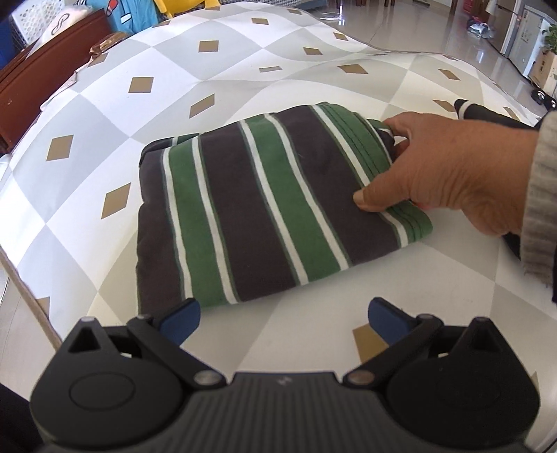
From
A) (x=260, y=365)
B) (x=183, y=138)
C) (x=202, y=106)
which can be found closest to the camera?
(x=260, y=365)

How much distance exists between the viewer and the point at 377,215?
18.3 centimetres

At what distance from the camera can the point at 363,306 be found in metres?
0.180

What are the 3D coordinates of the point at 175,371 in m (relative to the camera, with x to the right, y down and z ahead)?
(-0.030, 0.036, 0.061)

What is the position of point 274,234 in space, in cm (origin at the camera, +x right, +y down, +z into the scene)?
(-0.7, -0.4, 18.8)

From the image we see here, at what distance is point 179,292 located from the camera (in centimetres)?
17.1

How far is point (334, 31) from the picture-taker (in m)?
0.600

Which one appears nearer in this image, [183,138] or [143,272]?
[143,272]

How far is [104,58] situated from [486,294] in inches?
28.78

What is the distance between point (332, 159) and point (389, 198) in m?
0.067

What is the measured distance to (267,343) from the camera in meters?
0.171

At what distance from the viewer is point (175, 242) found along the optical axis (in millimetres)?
187

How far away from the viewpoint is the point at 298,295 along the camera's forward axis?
0.613 ft

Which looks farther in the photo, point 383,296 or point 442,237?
point 442,237

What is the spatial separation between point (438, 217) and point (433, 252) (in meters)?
0.039

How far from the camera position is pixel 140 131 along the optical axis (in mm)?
343

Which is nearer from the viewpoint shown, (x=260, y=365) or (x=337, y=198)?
(x=260, y=365)

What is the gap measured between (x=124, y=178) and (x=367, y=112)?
0.332 metres

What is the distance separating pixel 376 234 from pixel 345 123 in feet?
0.353

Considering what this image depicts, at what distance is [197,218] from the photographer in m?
0.194

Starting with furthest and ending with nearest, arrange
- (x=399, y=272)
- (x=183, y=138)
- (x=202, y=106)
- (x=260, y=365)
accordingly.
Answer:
(x=202, y=106)
(x=183, y=138)
(x=399, y=272)
(x=260, y=365)

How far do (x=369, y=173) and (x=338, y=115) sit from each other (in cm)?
7.1

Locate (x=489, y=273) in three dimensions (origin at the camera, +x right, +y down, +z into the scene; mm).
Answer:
(190, 31, 183)
